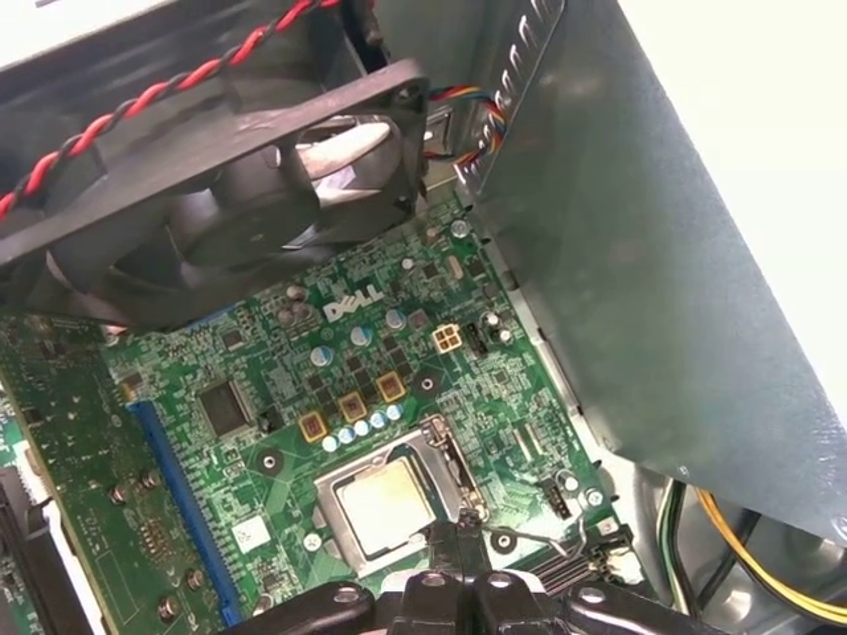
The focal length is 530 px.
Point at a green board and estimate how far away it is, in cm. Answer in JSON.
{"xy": [495, 397], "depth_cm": 23.2}
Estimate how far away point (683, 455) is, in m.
0.161
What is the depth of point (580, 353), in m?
0.208
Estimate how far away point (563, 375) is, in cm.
23.9
